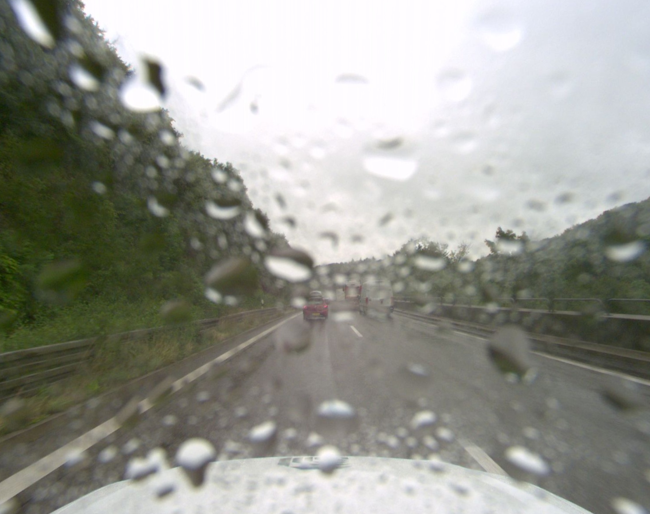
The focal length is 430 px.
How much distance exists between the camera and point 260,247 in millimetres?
77966

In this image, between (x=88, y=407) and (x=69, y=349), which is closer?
(x=88, y=407)

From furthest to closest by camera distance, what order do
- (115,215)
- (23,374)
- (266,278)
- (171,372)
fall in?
(266,278), (115,215), (171,372), (23,374)

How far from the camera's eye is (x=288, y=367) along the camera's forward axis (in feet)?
29.8

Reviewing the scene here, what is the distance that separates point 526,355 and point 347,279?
51.9 meters

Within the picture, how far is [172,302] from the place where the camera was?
19523 millimetres

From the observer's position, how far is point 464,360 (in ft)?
31.4

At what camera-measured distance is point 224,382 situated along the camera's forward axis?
24.9 feet

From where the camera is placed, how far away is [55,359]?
623cm

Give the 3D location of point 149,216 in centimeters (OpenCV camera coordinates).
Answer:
(-926, -204, 2242)

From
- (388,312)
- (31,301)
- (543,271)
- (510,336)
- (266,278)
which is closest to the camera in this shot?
(31,301)

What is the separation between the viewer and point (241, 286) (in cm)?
4098

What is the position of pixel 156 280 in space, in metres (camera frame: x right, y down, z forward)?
(-8.26, 1.15, 20.63)

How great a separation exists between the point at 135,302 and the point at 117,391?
1036cm

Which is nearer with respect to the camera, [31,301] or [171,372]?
[171,372]

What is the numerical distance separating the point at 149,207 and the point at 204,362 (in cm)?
1931

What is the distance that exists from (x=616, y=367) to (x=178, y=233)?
23869mm

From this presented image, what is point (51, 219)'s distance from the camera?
14.7m

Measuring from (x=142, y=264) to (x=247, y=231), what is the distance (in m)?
40.1

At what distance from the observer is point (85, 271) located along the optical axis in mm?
15135

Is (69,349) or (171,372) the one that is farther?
(171,372)

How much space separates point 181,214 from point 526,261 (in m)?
29.6

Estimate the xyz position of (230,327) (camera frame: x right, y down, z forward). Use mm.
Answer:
(-3921, 2873, 17241)
